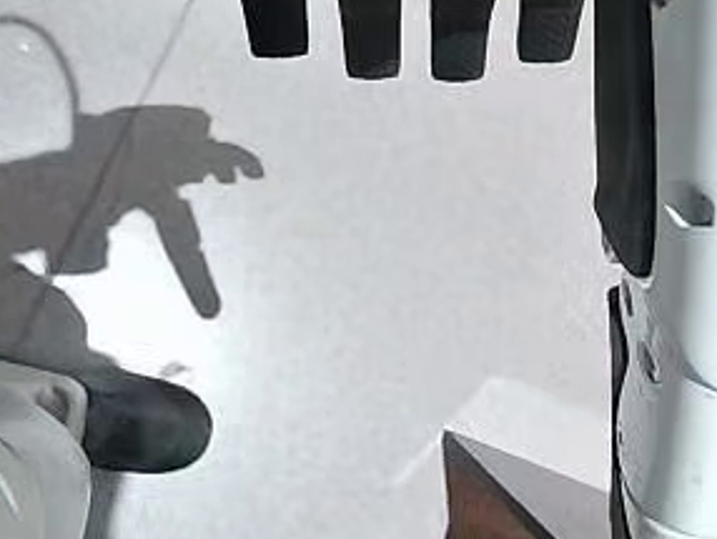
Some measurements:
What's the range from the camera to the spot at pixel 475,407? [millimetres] About 721 millimetres.
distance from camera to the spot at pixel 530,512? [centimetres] About 55.8 centimetres.
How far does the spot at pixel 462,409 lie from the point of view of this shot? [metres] About 0.718 metres.
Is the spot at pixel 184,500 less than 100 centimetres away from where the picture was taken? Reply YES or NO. YES.
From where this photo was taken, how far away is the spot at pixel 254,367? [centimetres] About 66.8 centimetres.
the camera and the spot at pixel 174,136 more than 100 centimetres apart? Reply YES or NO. NO.
